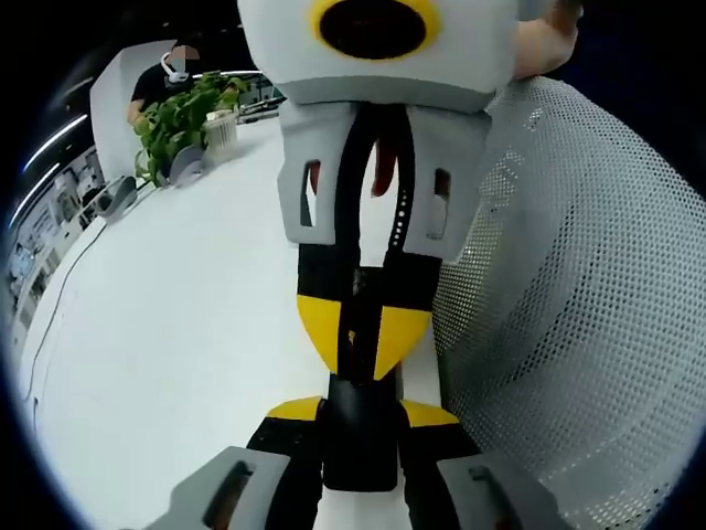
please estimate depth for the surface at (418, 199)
3 in.
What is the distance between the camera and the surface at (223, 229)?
10 in.
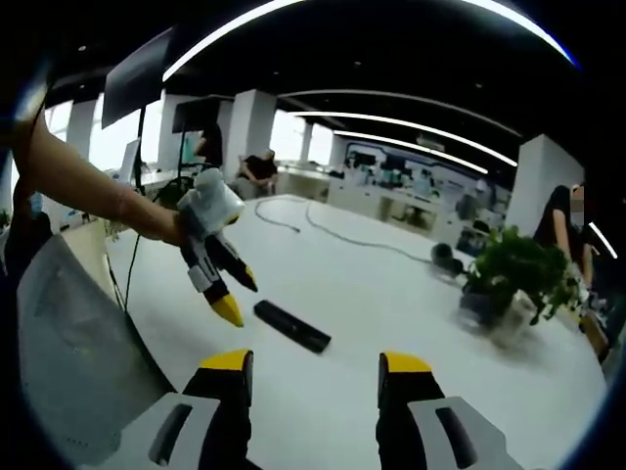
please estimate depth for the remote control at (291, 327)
13 in.
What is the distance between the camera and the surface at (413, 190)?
187 in.
